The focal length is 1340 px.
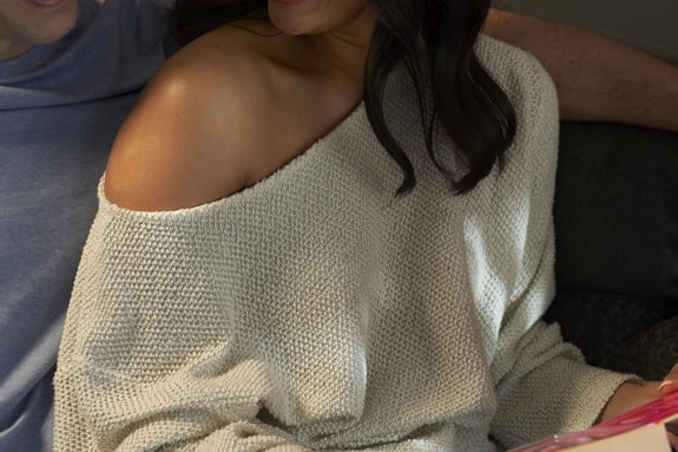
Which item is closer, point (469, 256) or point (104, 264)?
point (104, 264)

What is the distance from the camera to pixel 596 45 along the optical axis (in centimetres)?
158

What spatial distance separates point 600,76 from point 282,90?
423 millimetres

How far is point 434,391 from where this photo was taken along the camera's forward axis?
1.41m

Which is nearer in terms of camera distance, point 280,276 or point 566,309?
point 280,276

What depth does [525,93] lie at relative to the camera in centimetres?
148

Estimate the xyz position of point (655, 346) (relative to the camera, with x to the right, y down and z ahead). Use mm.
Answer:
(353, 135, 1530)

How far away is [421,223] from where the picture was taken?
4.69 feet

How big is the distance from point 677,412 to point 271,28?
0.65 meters

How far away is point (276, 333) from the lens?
1.33 meters

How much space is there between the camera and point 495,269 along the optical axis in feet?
4.84

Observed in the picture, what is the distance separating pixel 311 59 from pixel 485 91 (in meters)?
0.19

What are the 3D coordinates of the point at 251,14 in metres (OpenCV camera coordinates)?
(-0.09, -0.23, 1.45)

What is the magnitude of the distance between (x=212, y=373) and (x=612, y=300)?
56 centimetres

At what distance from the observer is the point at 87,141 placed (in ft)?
4.61

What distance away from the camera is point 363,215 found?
1386mm

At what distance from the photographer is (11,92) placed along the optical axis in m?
1.37

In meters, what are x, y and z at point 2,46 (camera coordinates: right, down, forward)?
(-0.35, -0.19, 1.39)

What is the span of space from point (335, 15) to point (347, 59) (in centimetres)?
10

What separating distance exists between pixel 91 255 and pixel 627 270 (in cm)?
65
